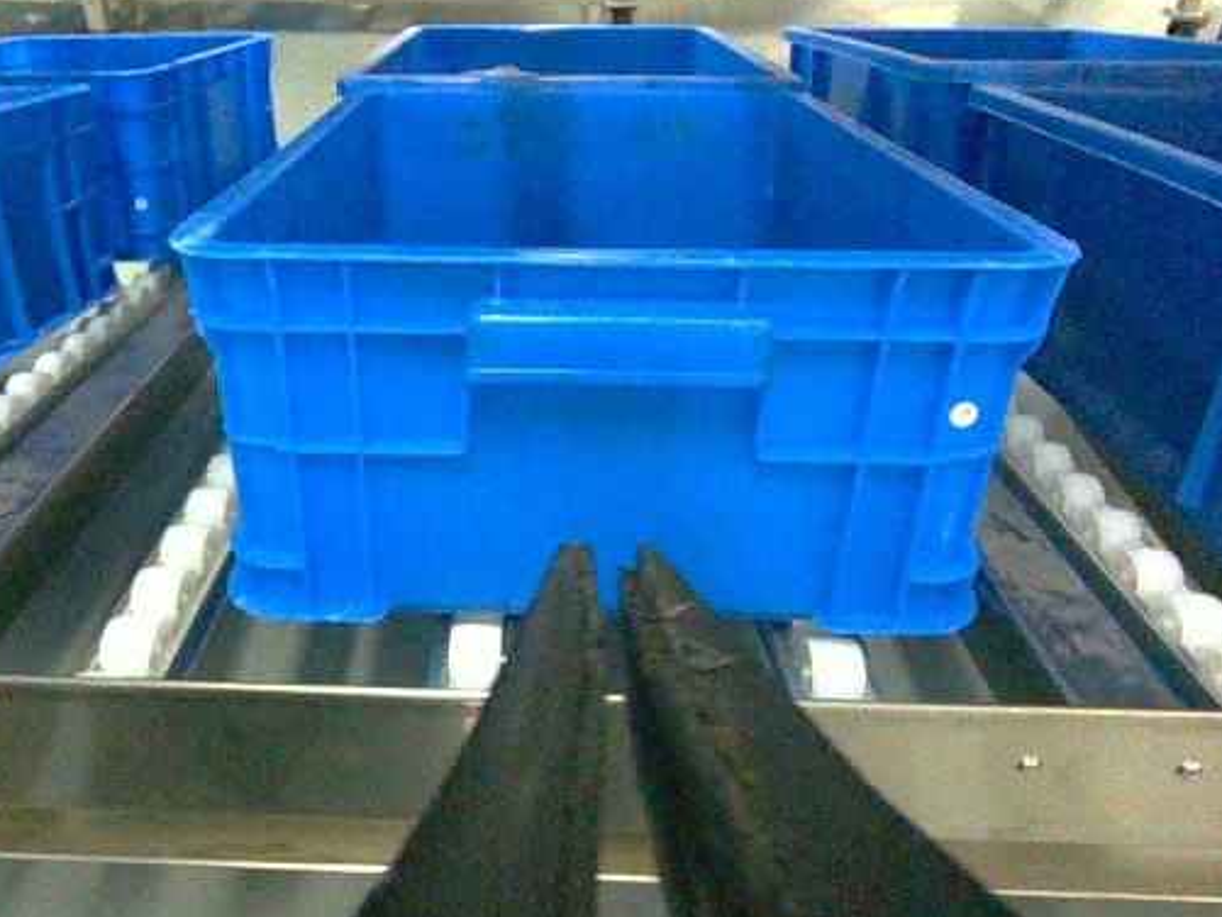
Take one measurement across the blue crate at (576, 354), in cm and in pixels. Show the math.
Physical span ≈ 29.1 cm
Opposite edges: (213, 346), (1020, 364)
Span in pixels = √((1020 − 213)² + (364 − 346)²) = 807 px
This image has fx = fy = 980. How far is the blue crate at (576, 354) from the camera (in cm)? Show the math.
Depth = focal length × physical span / span in pixels = 980 × 29.1 / 807 = 35.3 cm
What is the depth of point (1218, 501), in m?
0.476
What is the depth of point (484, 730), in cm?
7.1
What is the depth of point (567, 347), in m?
0.332
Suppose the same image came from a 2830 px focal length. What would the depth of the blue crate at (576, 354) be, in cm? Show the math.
Depth = focal length × physical span / span in pixels = 2830 × 29.1 / 807 = 102.0 cm
